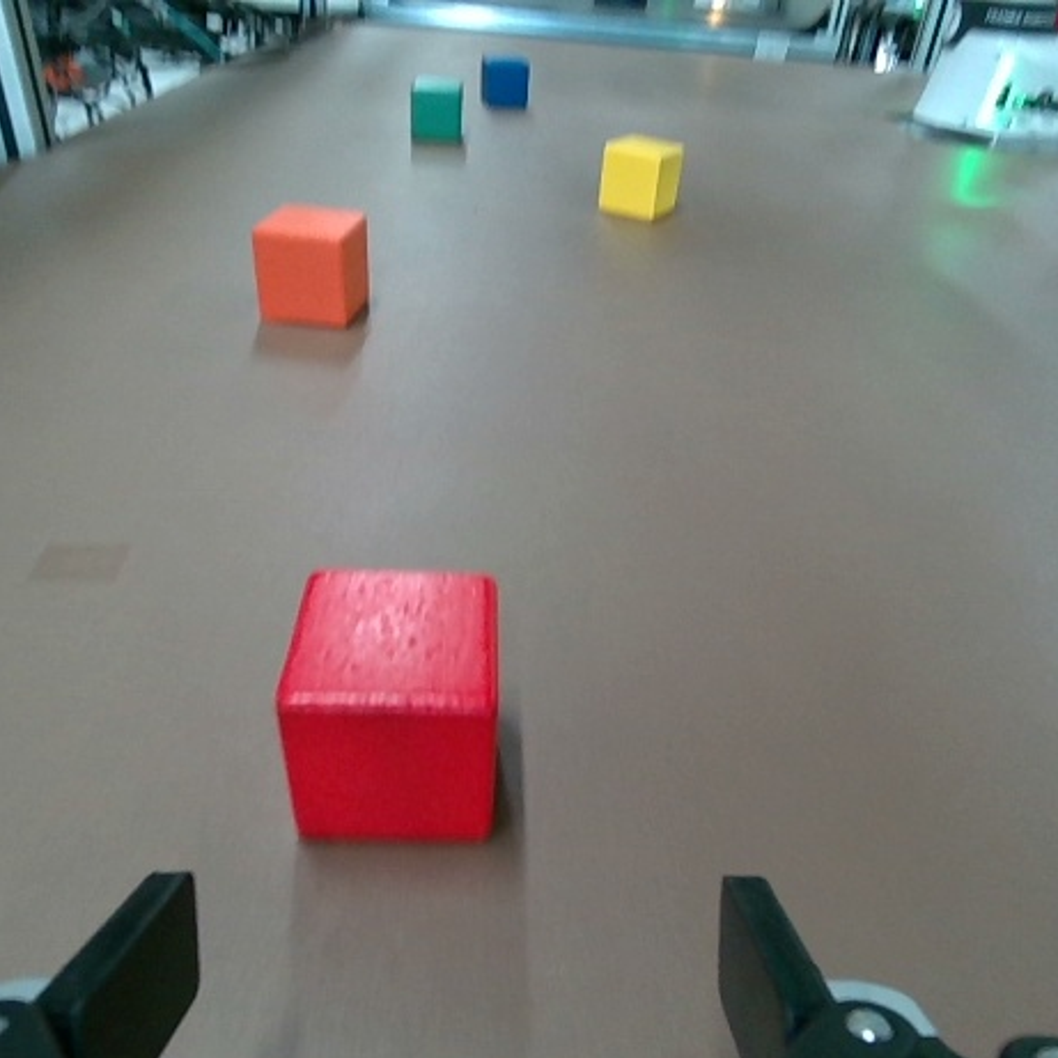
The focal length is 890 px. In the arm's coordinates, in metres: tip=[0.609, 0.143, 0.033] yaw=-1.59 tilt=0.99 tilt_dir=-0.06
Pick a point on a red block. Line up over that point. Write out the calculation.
Red block: at (389, 708)
Spot straight below the gripper: (461, 1003)
Offset right in the image ≈ -0.017 m
Offset up in the image ≈ 0.045 m
Image right, in the arm's axes = (cos(yaw), sin(yaw)) = (cos(-1.59), sin(-1.59)) = (-0.019, -1.000)
Image up, in the arm's axes = (-sin(yaw), cos(yaw)) = (1.000, -0.019)
Move = offset right × image right + offset up × image up = -0.017 × (-0.019, -1.000) + 0.045 × (1.000, -0.019) = (0.045, 0.016) m
Target = tip + move = (0.609, 0.143) + (0.045, 0.016) = (0.654, 0.159) m
Length of the move = √(0.045² + 0.016²) = 0.048 m
Lined up before moving (within 0.02 m)? 0.048 ≥ 0.02, so no
